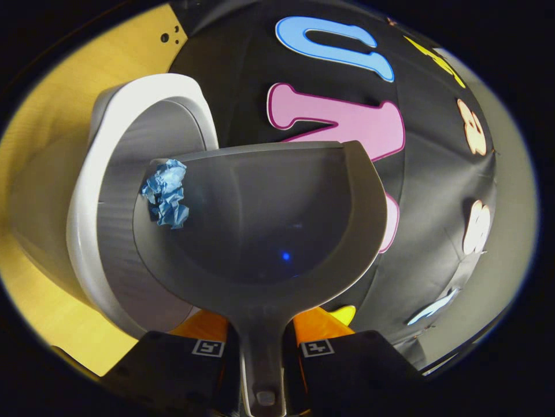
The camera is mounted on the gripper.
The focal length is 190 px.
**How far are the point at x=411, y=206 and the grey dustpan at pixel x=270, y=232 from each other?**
about 13.9 inches

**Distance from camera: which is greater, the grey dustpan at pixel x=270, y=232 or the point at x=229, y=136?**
the point at x=229, y=136

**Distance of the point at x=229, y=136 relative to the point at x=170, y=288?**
about 12.9 inches

